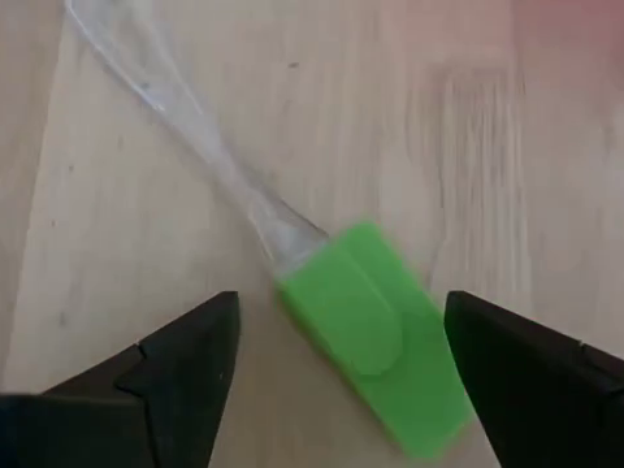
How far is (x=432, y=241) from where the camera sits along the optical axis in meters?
0.105

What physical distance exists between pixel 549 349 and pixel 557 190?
5.7 centimetres

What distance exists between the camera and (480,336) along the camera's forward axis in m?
0.090

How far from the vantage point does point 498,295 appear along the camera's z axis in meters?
0.106

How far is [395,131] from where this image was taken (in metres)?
0.108

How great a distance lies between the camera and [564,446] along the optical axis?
0.217 feet

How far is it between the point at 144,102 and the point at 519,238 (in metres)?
0.098

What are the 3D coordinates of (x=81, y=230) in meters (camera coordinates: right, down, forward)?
(-0.050, -0.001, 0.090)

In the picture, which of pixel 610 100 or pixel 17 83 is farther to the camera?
pixel 610 100

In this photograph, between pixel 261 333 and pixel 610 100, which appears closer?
pixel 261 333

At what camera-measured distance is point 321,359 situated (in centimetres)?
9.5

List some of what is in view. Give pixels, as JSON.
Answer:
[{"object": "clear handle", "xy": [181, 124]}]

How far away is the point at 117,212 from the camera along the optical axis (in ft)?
0.301

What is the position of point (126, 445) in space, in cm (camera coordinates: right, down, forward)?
(-2.3, 2.7, 5.2)

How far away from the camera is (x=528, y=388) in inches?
2.92

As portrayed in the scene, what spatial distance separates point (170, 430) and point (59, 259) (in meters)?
0.047
